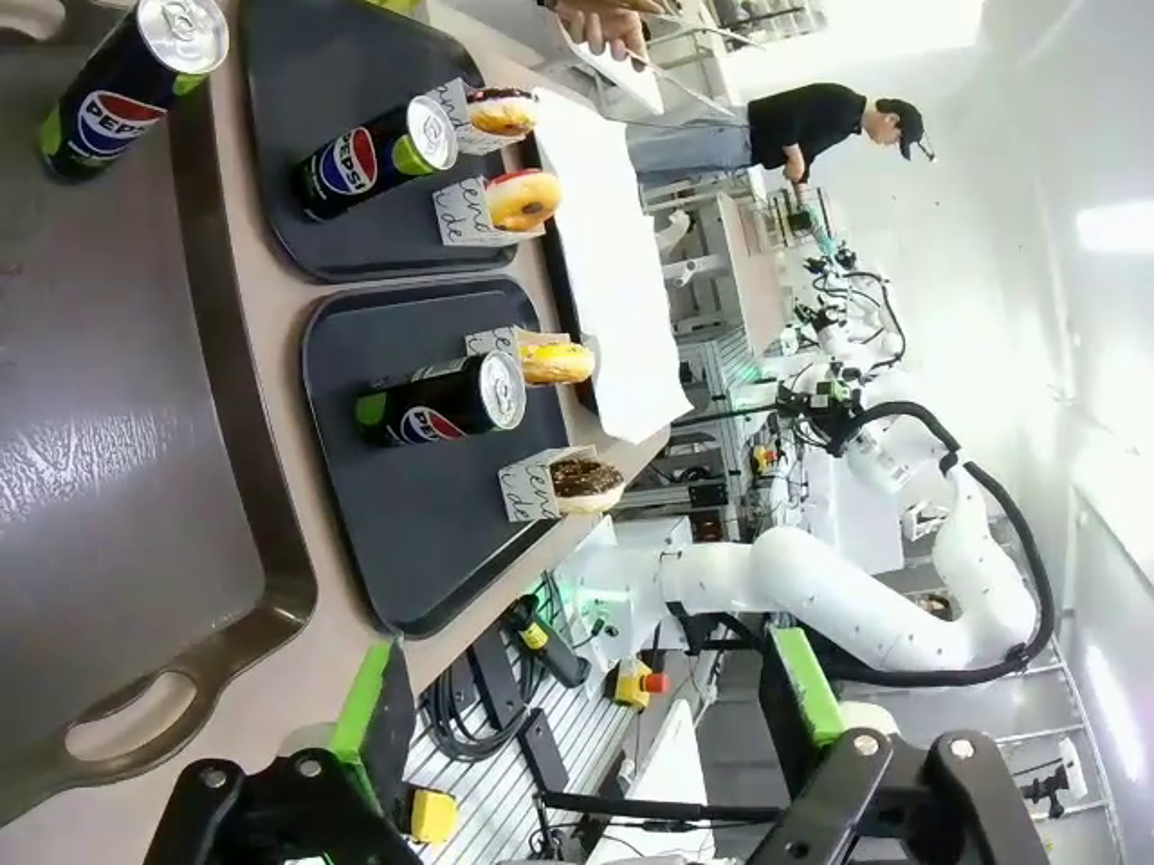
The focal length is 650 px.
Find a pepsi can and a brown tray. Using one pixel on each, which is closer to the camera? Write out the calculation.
Pepsi can: at (462, 397), depth ~ 39.8 cm
Brown tray: at (154, 557), depth ~ 28.8 cm
Comparison: 28.8 < 39.8
Answer: brown tray
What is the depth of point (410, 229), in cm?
51.9
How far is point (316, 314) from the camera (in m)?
0.41
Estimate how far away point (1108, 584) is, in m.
2.68
